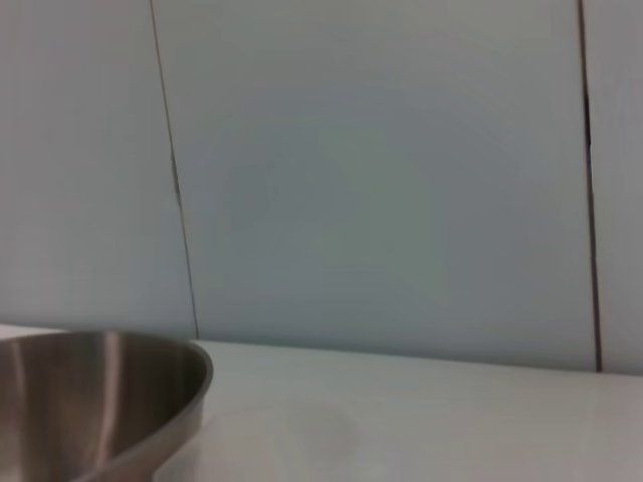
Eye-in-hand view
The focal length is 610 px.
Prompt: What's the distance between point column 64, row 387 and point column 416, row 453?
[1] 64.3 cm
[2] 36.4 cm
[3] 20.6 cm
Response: [3] 20.6 cm

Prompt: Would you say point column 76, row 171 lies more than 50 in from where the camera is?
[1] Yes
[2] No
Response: [2] No

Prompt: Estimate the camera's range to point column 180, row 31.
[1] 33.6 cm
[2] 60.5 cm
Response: [2] 60.5 cm

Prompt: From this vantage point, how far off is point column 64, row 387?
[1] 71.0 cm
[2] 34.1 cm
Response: [2] 34.1 cm

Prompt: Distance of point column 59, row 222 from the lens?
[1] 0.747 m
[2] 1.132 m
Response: [1] 0.747 m

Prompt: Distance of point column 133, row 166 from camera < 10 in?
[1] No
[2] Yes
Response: [1] No

